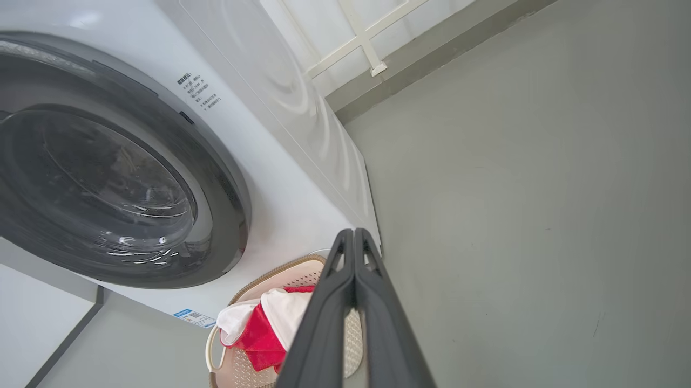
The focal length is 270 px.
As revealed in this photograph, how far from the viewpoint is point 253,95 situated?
0.369 meters

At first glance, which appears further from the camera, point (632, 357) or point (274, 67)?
point (274, 67)

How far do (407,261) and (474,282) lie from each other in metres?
0.142

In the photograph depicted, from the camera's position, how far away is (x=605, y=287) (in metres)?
0.365

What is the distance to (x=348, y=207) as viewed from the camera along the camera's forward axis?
0.526 m

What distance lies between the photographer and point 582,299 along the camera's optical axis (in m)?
0.371

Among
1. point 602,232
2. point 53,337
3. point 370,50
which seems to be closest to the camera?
point 602,232

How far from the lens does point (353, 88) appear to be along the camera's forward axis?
1.189 metres

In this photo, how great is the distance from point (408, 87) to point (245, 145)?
90.4 cm

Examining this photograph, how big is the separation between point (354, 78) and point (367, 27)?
0.698 ft

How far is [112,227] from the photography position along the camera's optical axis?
1.708 feet

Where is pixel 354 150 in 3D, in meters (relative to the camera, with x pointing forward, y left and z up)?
(0.811, -0.027, 0.198)

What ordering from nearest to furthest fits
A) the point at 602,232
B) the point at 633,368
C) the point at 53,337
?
the point at 633,368 → the point at 602,232 → the point at 53,337

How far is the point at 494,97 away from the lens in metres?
0.747

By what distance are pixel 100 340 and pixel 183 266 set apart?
123.8 centimetres

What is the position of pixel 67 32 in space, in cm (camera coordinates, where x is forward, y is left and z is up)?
(27.3, 30.5, 20.1)

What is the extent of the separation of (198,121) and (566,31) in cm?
102.6

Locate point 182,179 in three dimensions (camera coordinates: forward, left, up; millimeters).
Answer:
(378, 232, 52)

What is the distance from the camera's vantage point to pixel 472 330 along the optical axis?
1.395 feet

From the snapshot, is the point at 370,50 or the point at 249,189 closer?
the point at 249,189

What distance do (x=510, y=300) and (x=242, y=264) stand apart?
19.79 inches

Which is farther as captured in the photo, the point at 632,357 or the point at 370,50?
the point at 370,50

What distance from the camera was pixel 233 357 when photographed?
535 mm
